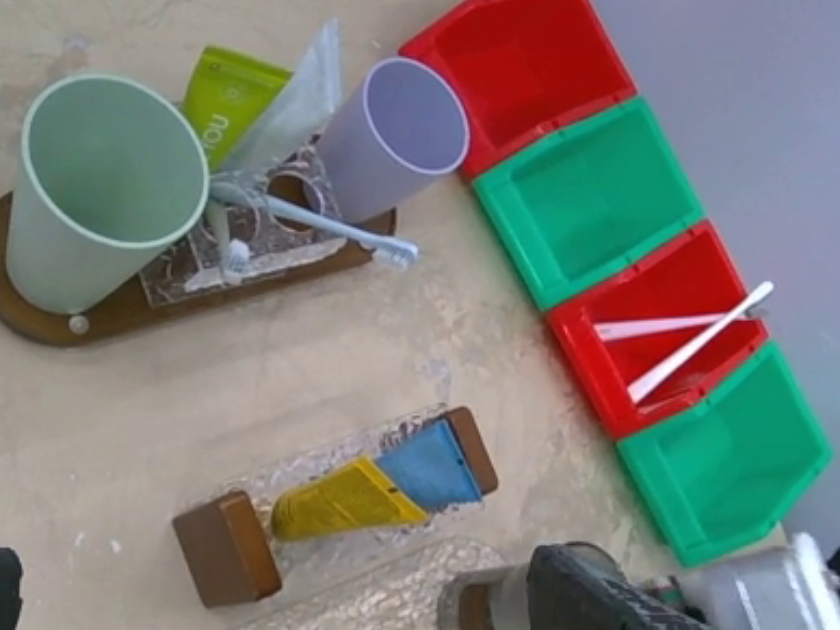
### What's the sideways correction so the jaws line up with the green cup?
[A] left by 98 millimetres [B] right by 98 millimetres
[A] left by 98 millimetres

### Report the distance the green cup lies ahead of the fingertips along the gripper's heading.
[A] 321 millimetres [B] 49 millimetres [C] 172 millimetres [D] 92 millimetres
[A] 321 millimetres

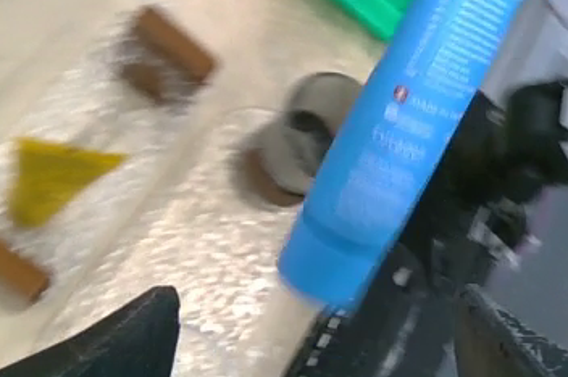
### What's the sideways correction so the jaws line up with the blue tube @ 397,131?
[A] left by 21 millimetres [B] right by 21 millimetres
[B] right by 21 millimetres

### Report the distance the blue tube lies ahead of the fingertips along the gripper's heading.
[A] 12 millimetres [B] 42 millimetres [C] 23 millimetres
[B] 42 millimetres

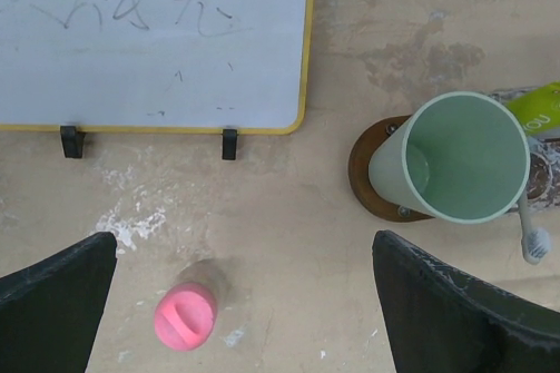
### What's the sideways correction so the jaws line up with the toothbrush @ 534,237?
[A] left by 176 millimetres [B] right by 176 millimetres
[B] right by 176 millimetres

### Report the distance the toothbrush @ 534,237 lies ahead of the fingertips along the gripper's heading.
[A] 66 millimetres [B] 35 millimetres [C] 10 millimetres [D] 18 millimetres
[A] 66 millimetres

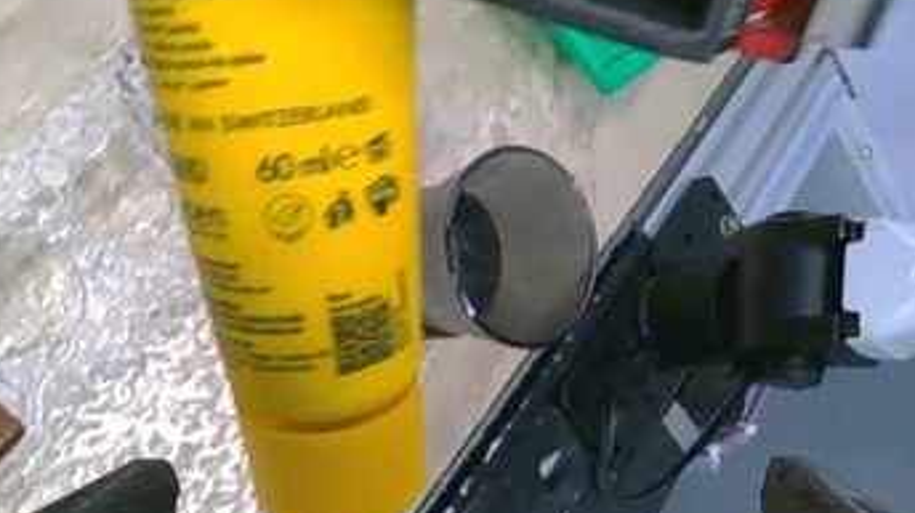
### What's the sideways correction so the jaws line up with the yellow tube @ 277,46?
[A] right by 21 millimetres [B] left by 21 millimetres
[B] left by 21 millimetres

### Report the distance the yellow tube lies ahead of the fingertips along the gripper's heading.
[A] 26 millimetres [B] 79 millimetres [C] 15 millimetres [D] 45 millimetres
[A] 26 millimetres

